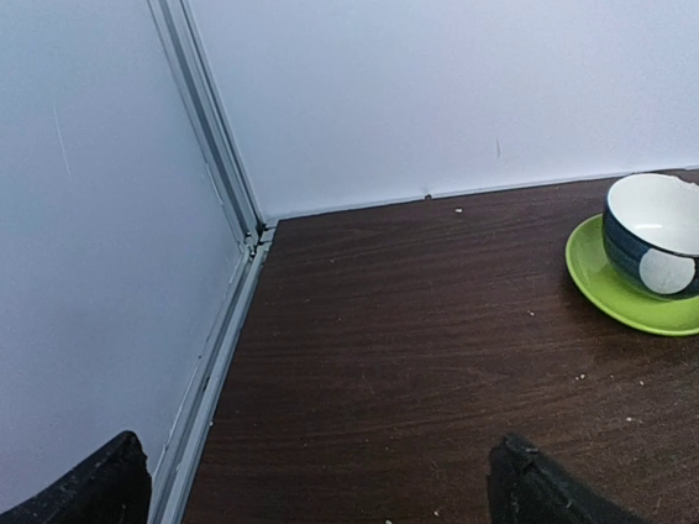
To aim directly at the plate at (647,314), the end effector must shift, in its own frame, down.
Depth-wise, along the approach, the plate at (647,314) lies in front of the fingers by 5.1 in.
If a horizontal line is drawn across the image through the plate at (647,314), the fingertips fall below it.
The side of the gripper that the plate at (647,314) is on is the right.
